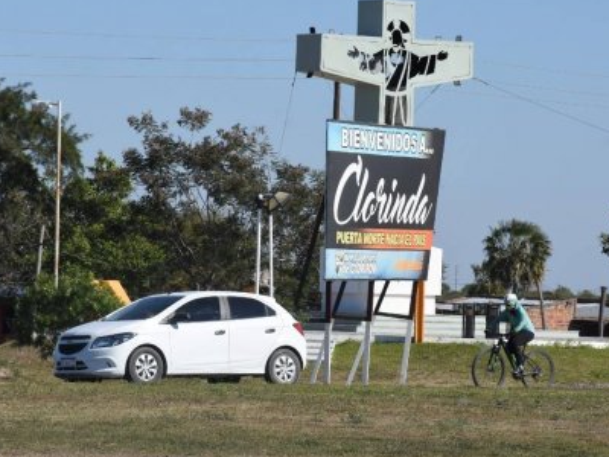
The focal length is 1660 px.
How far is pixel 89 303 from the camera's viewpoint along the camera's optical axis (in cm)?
3665

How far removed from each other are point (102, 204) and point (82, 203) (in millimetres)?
964

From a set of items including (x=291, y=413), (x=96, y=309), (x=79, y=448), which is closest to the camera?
(x=79, y=448)

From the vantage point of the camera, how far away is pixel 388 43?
2762 centimetres

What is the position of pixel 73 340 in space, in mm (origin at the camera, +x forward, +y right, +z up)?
(24664, -3434, -1666)

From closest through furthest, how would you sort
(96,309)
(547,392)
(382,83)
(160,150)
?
1. (547,392)
2. (382,83)
3. (96,309)
4. (160,150)

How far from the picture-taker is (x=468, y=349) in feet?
117

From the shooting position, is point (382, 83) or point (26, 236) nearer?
point (382, 83)

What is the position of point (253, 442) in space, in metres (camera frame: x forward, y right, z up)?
(15.80, -0.49, -2.04)

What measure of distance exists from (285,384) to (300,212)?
40.7 meters

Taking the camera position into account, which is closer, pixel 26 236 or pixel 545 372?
pixel 545 372

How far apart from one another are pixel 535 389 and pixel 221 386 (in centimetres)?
508

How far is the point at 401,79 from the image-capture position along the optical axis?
27699mm

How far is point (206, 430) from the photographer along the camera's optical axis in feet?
55.1

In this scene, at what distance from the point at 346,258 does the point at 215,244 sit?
119 feet

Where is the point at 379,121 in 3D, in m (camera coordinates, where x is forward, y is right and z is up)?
(27.70, 1.26, 1.79)

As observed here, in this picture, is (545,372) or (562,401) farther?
(545,372)

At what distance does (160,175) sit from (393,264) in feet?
119

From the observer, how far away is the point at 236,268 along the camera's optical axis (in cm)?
6252

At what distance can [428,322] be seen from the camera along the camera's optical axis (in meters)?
39.5

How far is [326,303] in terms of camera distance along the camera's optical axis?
2676cm

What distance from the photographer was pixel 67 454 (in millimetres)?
14593

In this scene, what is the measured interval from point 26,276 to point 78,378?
4337 centimetres
